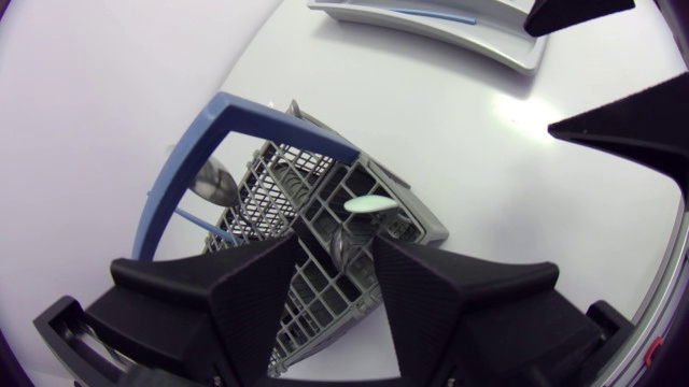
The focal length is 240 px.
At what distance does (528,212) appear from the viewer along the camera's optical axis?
17.2cm

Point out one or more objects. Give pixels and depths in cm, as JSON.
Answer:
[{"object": "mint-green spoon", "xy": [369, 202], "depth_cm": 11.0}, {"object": "metal spoon", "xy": [219, 184], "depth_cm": 13.1}, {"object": "blue handle", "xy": [188, 161], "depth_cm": 8.4}, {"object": "thin blue stick", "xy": [201, 225], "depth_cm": 18.5}]

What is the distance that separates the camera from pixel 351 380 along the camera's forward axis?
220mm

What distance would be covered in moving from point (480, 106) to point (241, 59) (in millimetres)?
557

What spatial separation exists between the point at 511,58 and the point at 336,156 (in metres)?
0.21

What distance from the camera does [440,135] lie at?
0.784ft

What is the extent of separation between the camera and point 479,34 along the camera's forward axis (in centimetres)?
22.6

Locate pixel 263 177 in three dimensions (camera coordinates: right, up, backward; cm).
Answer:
(-5.9, -0.2, -19.6)

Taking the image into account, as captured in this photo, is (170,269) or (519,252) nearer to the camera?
(170,269)

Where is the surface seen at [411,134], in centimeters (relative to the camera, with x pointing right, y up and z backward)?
(8.6, 4.5, -25.8)

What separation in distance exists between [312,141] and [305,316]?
0.384 feet

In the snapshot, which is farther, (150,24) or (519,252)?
(150,24)

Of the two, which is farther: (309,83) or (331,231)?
(309,83)

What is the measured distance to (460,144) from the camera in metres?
0.23

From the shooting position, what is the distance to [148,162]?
54.6cm

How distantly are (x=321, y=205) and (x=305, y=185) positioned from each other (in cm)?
2.0

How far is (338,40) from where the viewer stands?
36.0cm

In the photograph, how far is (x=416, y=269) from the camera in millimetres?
63
